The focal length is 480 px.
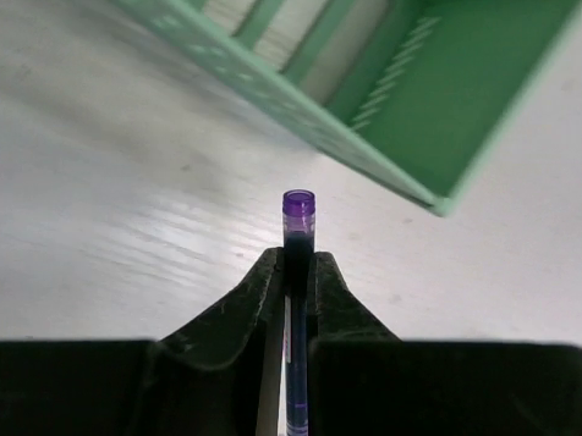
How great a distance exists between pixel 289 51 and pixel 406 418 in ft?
0.600

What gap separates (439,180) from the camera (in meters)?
0.143

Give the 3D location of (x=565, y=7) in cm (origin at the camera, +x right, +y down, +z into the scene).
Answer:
(8.1, -6.2, 13.4)

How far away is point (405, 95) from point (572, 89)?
0.451 feet

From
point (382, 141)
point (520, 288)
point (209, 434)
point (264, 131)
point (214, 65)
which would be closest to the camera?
point (209, 434)

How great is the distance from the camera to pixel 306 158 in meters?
0.214

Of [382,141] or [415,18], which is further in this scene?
[415,18]

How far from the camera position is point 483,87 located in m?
0.148

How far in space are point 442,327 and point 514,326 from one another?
0.200 ft

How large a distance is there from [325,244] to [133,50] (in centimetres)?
11.9

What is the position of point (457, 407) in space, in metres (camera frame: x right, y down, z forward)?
(0.011, 0.012, 0.031)

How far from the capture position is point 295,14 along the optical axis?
19.1 cm

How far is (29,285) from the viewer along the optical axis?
191mm

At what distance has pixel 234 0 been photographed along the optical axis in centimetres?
18.1

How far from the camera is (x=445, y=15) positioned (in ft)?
0.613

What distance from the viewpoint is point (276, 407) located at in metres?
0.104

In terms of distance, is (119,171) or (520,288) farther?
(520,288)

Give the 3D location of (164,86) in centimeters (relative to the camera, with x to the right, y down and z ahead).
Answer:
(-4.8, -5.0, 18.4)

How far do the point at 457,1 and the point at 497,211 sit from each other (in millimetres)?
127

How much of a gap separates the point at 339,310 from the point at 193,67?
12.7cm

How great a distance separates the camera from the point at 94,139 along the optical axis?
0.182 m

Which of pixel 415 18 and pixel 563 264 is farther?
pixel 563 264

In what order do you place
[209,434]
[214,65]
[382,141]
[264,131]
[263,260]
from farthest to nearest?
1. [264,131]
2. [382,141]
3. [214,65]
4. [263,260]
5. [209,434]
